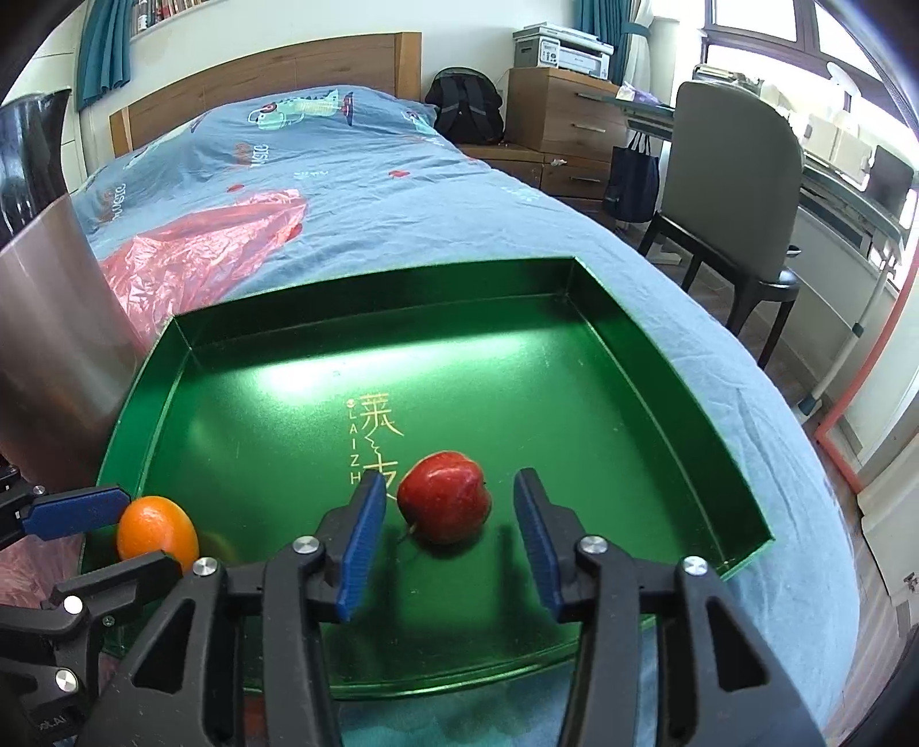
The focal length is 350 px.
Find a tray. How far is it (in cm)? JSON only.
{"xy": [259, 405], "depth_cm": 17.8}
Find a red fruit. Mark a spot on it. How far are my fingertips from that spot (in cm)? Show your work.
Where the fingertips would meet: pixel (451, 483), depth: about 12.9 cm
Red fruit: pixel (441, 496), depth: about 11.7 cm
Ahead = object depth - fingertip depth = 11.7 - 12.9 = -1.2 cm
Right of the fingertips: about -0.3 cm
Down from the fingertips: about 0.1 cm
Straight-line distance = sqrt(ahead^2 + right^2 + down^2) = sqrt((-1.2)^2 + (-0.3)^2 + 0.1^2) = 1.2 cm
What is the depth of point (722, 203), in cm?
58.1
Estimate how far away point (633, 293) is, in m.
0.25
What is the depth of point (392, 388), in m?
0.19
